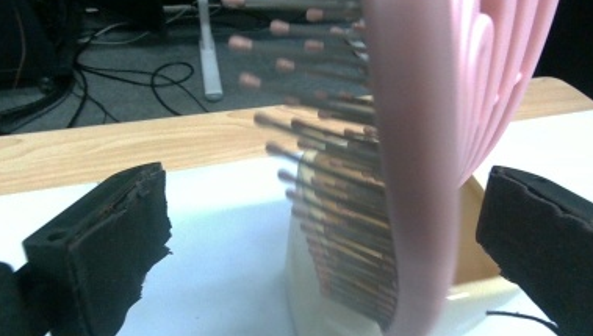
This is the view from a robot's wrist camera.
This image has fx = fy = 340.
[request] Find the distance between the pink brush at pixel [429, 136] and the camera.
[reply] In this image, the depth of the pink brush at pixel [429, 136] is roughly 5.9 centimetres.
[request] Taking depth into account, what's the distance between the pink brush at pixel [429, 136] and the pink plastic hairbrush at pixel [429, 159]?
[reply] The distance of the pink brush at pixel [429, 136] from the pink plastic hairbrush at pixel [429, 159] is about 0.4 centimetres.
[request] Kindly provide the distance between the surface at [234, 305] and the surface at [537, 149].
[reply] Straight-line distance, the surface at [234, 305] to the surface at [537, 149]: 33.2 centimetres.
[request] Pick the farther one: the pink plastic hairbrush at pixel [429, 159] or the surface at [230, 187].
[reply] Between the pink plastic hairbrush at pixel [429, 159] and the surface at [230, 187], the greater distance from the camera belongs to the surface at [230, 187].
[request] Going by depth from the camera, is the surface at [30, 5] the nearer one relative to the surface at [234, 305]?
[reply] no
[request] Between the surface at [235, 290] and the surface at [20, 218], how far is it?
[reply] From the surface at [20, 218] to the surface at [235, 290] it is 16.6 centimetres.
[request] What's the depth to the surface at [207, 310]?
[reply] Relative to the camera, the surface at [207, 310] sits at a depth of 21.0 centimetres.
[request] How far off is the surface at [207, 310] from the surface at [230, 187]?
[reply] The segment joining the surface at [230, 187] and the surface at [207, 310] has a length of 9.9 centimetres.
